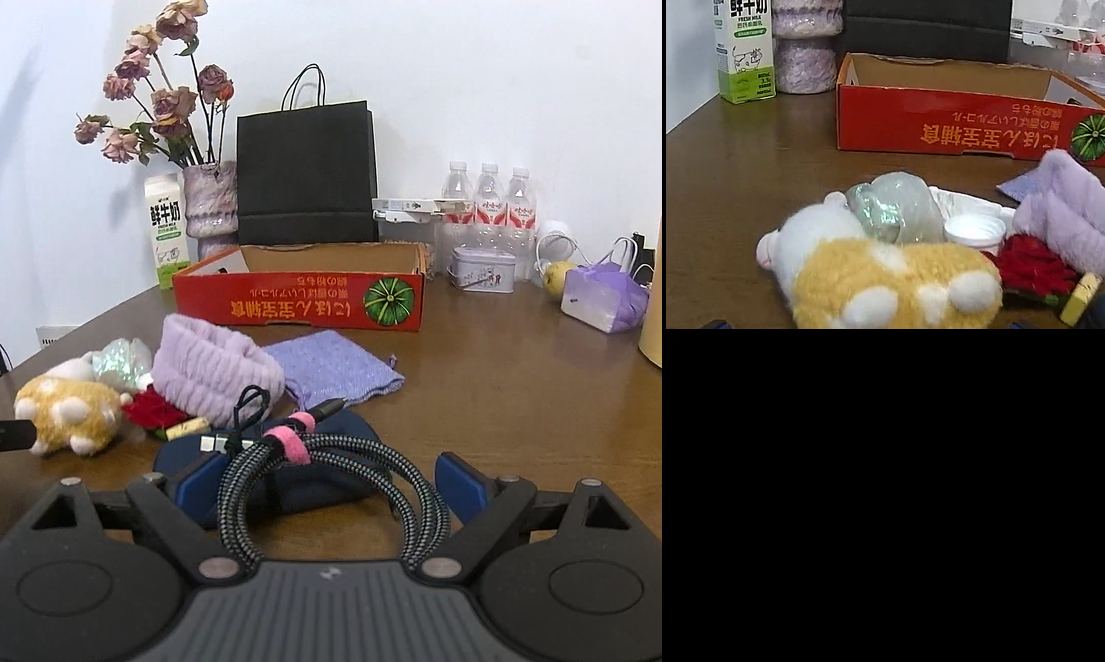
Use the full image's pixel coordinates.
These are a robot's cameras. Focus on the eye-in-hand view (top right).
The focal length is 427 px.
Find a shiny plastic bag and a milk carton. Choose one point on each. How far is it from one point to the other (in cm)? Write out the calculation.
Shiny plastic bag: at (895, 209), depth ≈ 25.0 cm
Milk carton: at (743, 32), depth ≈ 56.6 cm
Gap in the image plane ≈ 33.5 cm
Depth gap = 56.6 − 25.0 = 31.6 cm
Straight-line distance = √(gap in the image plane² + depth gap²) = √(33.5² + 31.6²) = 46.1 cm
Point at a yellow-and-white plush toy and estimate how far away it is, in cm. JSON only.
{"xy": [889, 294], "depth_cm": 17.6}
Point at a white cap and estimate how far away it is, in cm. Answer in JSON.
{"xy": [974, 232], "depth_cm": 26.5}
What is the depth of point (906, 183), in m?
0.263
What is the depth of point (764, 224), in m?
0.318
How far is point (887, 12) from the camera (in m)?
0.594
